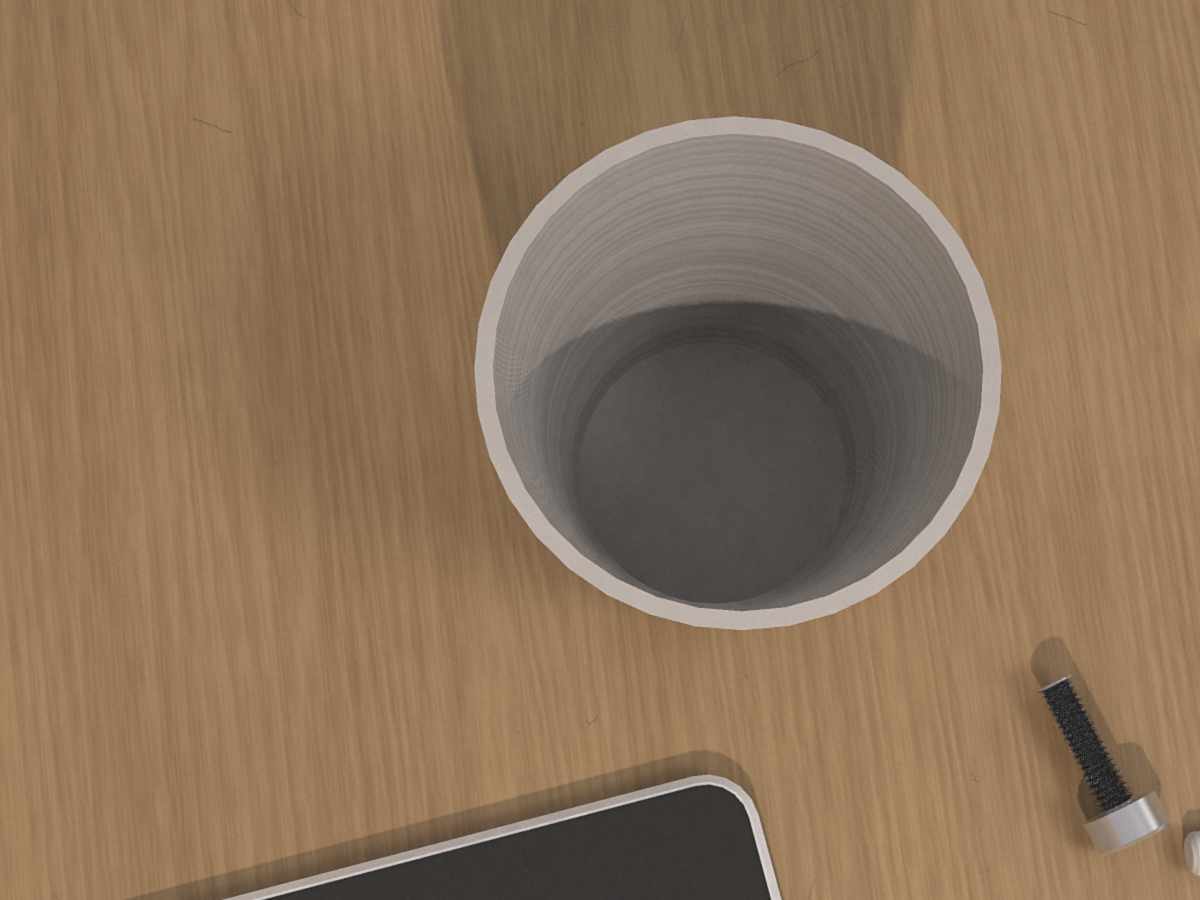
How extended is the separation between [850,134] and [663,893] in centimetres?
16.2

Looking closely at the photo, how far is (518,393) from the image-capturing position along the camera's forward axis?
386 mm

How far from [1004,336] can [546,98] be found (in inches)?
4.25

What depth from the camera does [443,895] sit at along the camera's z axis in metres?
0.433

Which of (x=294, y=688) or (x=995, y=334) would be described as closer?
(x=995, y=334)

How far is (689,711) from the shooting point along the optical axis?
44.8 cm

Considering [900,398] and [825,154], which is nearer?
[825,154]

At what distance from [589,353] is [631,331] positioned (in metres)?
0.013

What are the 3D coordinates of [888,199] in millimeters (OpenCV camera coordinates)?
(48, -42, 373)

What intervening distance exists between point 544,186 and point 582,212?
93mm

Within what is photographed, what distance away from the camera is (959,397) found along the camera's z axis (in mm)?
376

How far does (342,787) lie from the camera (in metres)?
0.445

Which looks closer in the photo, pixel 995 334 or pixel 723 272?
pixel 995 334

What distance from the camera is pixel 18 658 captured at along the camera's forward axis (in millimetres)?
450

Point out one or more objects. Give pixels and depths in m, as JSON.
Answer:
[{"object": "bolt", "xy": [1117, 803], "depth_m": 0.434}]

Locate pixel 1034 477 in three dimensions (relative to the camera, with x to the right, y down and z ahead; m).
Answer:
(0.089, 0.006, 0.457)

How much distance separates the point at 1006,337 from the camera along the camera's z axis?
18.21 inches

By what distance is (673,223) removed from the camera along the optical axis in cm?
40.2
